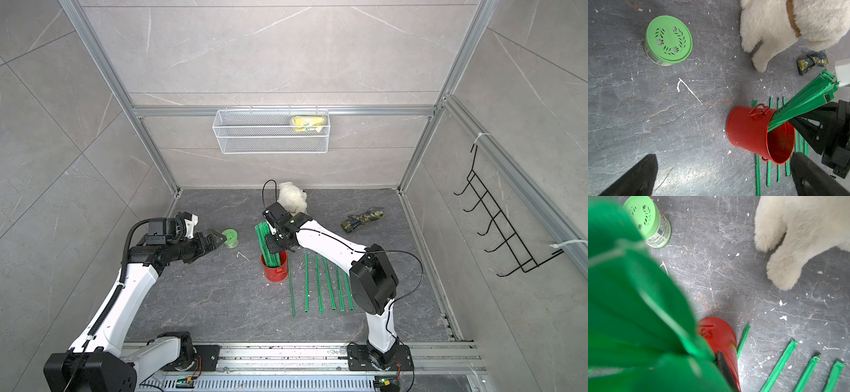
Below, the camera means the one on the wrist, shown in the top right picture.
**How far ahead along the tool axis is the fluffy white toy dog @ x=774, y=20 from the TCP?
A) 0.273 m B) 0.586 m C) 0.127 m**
A

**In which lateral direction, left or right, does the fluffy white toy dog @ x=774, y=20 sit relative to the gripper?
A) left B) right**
B

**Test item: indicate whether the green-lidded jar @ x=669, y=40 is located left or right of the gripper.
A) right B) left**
B

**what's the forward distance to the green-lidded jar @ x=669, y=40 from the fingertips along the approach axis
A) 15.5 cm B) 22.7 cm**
A

